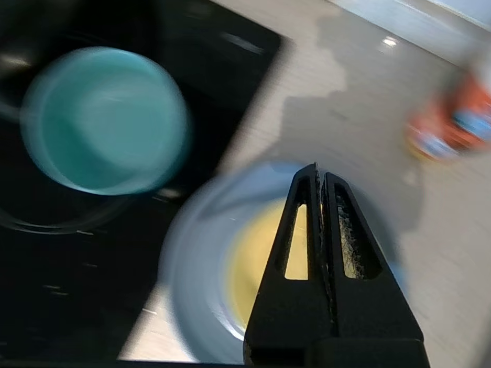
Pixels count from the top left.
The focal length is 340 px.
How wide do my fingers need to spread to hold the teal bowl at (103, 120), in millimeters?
Approx. 112 millimeters.

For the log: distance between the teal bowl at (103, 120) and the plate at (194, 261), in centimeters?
Approx. 14.3 centimeters.

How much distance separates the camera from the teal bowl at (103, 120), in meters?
Approx. 0.289 meters.

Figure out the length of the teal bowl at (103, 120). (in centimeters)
Approx. 15.8 centimeters.

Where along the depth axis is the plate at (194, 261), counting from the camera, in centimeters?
Approx. 29.3 centimeters.

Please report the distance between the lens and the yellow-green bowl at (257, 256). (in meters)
Approx. 0.289 meters.

